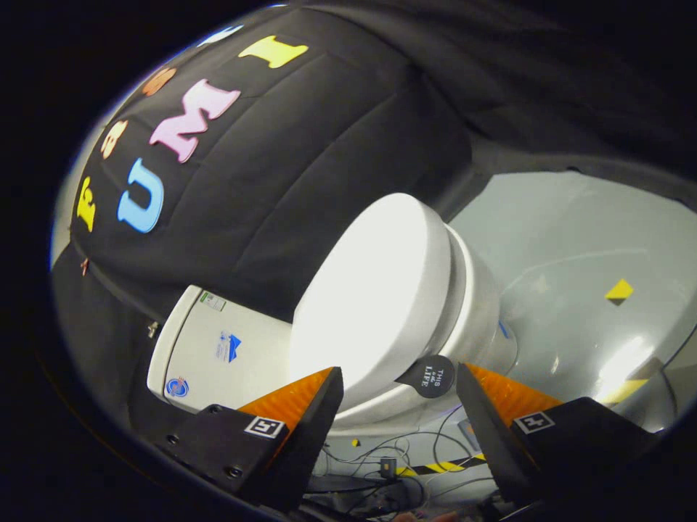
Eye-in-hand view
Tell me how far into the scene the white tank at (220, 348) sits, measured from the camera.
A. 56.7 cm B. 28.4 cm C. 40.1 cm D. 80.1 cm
C
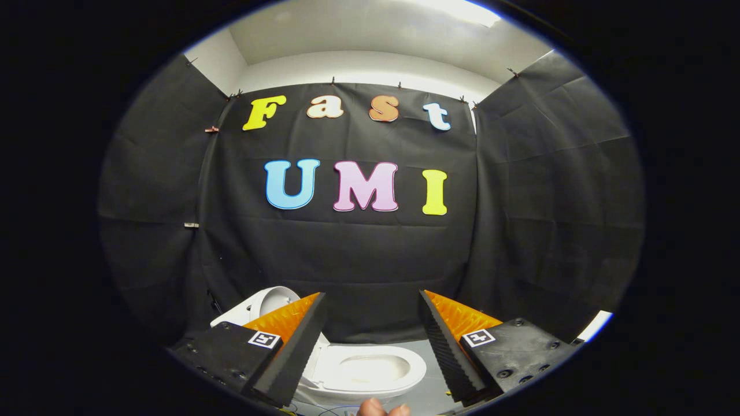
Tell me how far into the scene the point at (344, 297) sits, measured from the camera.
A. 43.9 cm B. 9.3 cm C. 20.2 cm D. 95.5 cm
D
